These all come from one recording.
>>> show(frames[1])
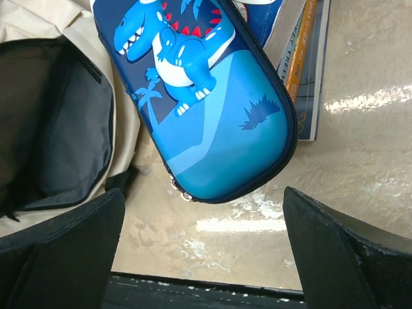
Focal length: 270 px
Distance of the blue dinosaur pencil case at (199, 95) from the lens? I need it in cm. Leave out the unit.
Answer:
17.0
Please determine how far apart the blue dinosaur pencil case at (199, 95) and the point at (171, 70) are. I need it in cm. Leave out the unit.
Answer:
2.7
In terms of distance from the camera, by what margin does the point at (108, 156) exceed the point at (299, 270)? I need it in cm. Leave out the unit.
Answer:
23.3
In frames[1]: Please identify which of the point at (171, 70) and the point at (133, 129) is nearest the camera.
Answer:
point at (171, 70)
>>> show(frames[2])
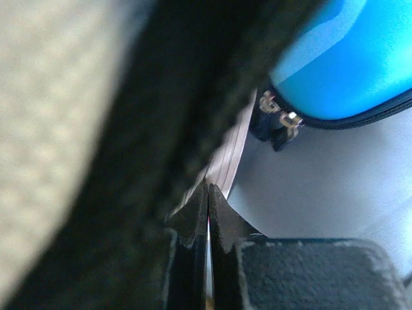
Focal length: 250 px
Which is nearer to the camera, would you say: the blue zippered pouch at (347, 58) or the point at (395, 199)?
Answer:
blue zippered pouch at (347, 58)
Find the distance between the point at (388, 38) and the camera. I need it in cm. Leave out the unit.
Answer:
8.6
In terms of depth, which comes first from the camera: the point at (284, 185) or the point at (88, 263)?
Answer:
point at (88, 263)
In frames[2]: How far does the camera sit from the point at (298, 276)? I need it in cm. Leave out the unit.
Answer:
3.0
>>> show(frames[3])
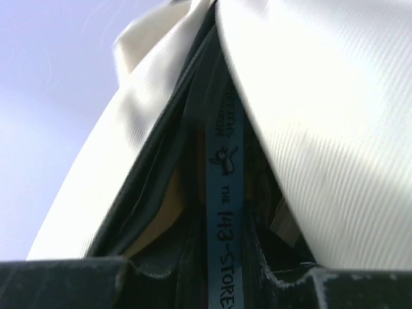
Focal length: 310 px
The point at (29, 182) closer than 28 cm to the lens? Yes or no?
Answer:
no
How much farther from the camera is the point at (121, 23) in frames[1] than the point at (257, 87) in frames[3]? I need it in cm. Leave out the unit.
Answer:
8.9
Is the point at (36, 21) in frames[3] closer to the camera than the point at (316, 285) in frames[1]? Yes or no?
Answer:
no
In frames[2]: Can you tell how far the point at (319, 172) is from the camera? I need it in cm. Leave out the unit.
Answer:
13.6
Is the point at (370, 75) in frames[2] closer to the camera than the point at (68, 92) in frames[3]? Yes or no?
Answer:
yes
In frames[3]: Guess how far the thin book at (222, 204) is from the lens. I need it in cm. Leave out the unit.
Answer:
12.1
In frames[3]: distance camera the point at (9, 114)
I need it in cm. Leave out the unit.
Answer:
54.0
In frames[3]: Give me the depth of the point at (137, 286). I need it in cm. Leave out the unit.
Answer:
3.8
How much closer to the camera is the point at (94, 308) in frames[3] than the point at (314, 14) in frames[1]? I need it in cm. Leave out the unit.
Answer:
19.9
